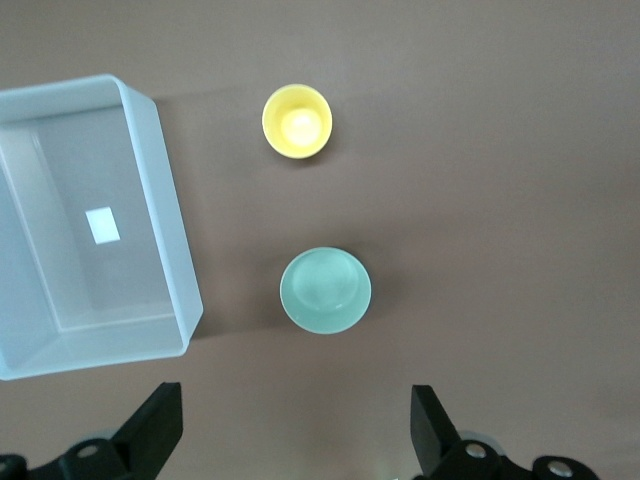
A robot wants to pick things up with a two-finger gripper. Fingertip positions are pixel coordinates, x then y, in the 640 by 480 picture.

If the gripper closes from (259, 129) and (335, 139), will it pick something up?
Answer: Yes

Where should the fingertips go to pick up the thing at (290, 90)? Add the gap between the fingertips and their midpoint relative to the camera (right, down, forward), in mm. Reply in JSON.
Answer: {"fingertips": [[269, 150], [327, 97]], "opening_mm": 90, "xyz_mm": [-29, -140, 452]}

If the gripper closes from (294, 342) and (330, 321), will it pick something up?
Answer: No

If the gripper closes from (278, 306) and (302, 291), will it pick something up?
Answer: Yes

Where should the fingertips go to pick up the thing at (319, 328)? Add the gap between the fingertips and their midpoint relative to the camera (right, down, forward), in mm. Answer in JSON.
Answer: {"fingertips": [[352, 286], [376, 285]], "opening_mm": 33, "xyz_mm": [58, 58, 544]}

